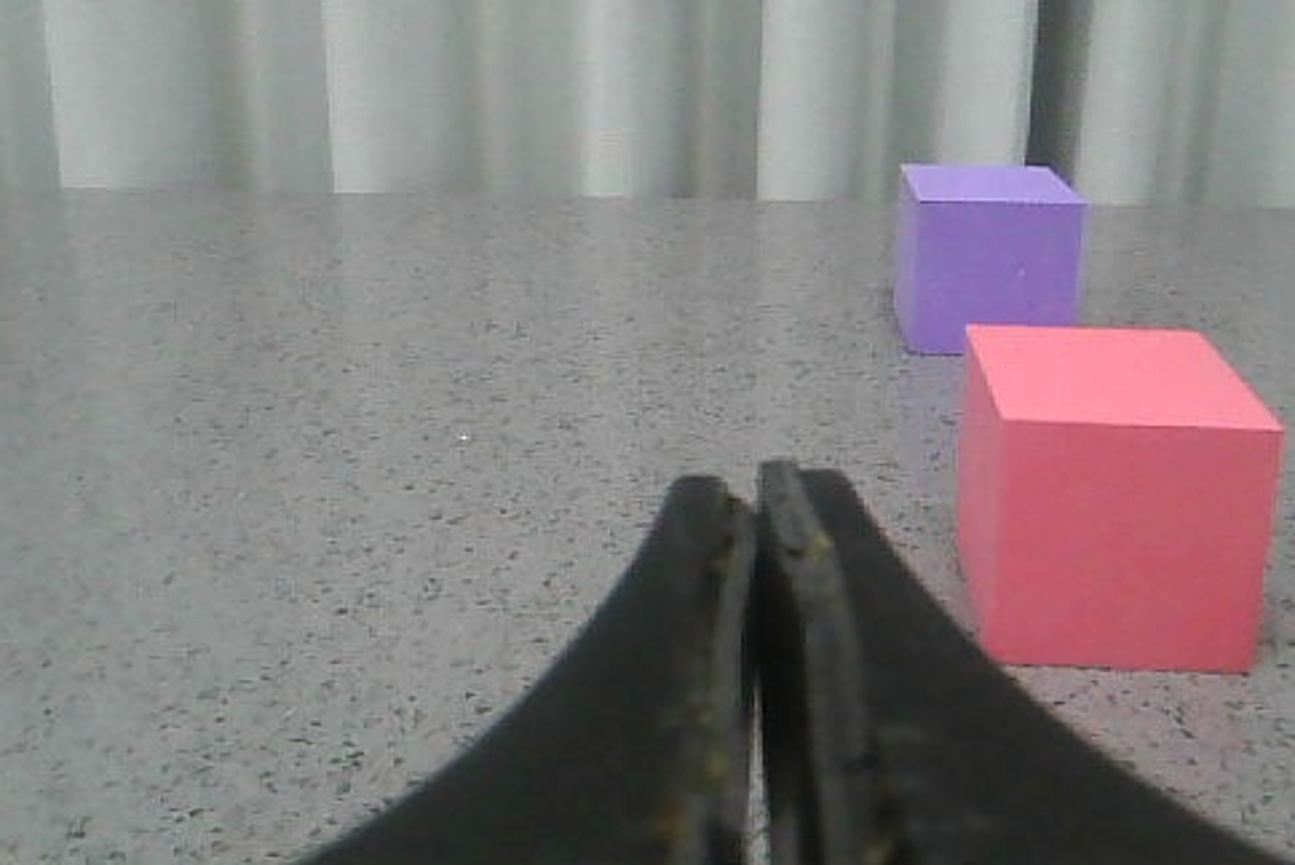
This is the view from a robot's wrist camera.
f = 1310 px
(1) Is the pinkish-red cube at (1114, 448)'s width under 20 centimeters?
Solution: yes
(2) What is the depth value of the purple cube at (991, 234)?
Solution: 47 centimeters
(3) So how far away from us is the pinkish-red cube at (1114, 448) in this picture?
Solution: 28 centimeters
